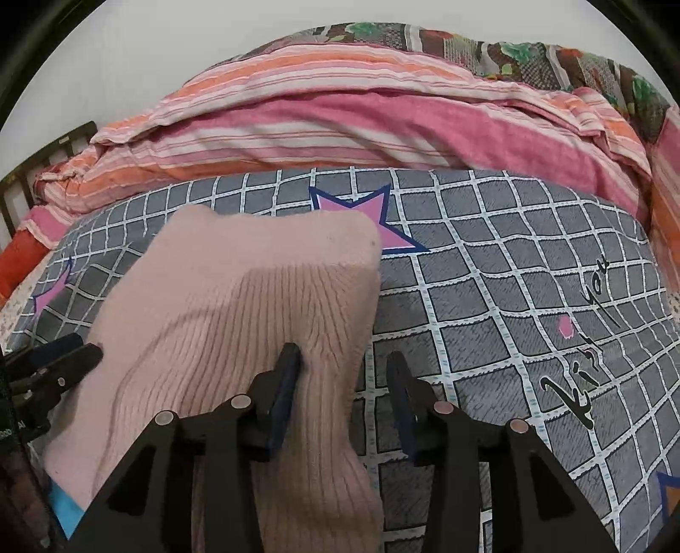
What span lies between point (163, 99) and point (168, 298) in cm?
52.9

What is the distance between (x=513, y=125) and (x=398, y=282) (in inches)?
9.90

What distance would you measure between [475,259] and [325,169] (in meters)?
0.18

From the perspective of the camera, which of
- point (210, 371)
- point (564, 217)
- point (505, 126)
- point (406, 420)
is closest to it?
point (406, 420)

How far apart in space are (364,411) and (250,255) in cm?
12.1

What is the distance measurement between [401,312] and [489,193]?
17.2 cm

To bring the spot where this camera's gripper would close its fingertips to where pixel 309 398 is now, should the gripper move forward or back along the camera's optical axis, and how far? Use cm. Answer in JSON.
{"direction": "back", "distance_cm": 3.8}

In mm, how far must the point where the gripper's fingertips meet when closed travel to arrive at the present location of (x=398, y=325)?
48

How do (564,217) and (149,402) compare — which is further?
(564,217)

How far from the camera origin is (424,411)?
0.07m

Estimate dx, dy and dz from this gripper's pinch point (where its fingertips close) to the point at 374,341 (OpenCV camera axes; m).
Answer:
(0.017, -0.005, 0.027)

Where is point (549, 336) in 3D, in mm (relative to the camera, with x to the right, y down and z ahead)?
(139, 32, 137)

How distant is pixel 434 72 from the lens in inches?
9.10

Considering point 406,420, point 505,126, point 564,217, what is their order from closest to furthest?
point 406,420, point 564,217, point 505,126

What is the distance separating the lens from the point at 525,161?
0.23 metres

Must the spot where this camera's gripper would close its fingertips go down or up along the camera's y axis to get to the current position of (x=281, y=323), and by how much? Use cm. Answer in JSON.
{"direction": "up", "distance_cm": 2.0}

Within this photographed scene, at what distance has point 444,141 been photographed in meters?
0.24

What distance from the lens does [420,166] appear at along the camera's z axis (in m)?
0.27

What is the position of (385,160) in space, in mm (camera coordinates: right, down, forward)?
(48, -152, 281)

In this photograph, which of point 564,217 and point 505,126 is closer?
point 564,217

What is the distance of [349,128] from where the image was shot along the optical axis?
0.26 m

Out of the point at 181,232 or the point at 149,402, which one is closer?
the point at 149,402

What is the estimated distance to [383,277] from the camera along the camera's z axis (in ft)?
0.66

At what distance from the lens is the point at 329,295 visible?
0.13 meters

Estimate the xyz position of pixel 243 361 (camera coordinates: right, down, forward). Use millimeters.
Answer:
(-45, 32, 107)

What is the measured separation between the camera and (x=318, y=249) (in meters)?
0.16

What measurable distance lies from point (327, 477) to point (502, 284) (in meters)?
0.18
